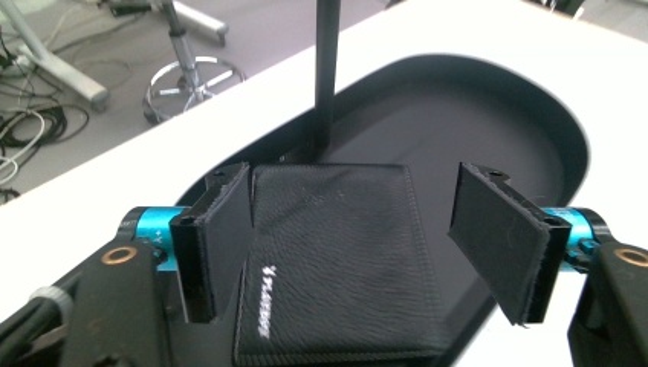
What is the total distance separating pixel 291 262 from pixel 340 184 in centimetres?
5.6

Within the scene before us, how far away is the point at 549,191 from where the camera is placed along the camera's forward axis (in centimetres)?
22.4

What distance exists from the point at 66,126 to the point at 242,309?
52.29 inches

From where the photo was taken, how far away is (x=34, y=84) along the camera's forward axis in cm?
126.2

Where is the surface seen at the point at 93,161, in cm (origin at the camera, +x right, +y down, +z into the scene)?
(-17.2, -1.7, 24.6)

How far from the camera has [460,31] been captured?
0.352 meters

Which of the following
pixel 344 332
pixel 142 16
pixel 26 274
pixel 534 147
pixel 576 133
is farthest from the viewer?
pixel 142 16

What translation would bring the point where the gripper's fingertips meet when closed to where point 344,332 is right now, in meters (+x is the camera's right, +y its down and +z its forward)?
(0.000, 0.062, 0.040)

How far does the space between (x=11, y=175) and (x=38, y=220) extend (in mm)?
1127

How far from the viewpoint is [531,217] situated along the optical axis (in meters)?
0.075

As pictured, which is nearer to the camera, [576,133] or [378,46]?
[576,133]

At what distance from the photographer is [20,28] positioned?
1151mm

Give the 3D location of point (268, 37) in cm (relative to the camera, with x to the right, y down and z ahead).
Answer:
(-25.6, -66.6, 150.9)

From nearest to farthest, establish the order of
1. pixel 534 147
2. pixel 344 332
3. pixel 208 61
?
pixel 344 332, pixel 534 147, pixel 208 61

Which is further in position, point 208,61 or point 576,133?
point 208,61

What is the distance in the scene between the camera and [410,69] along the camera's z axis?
0.883ft

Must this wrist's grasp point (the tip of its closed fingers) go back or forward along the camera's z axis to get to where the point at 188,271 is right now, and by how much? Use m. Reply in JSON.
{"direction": "back", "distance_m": 0.038}

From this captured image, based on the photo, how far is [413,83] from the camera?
0.911 feet

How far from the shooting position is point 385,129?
0.255 m

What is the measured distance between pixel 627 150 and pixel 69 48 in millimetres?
1854

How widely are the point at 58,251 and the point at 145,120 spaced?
1.119 metres

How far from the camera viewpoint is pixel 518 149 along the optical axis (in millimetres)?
247

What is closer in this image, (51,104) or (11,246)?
(11,246)

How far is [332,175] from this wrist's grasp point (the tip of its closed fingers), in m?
0.091

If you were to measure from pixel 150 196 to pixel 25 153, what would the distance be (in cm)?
120.6

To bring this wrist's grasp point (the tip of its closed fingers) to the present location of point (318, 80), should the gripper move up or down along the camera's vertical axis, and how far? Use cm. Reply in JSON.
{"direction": "up", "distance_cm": 6.7}

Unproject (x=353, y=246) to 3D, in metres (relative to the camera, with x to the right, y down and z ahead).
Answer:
(0.016, 0.034, 0.178)
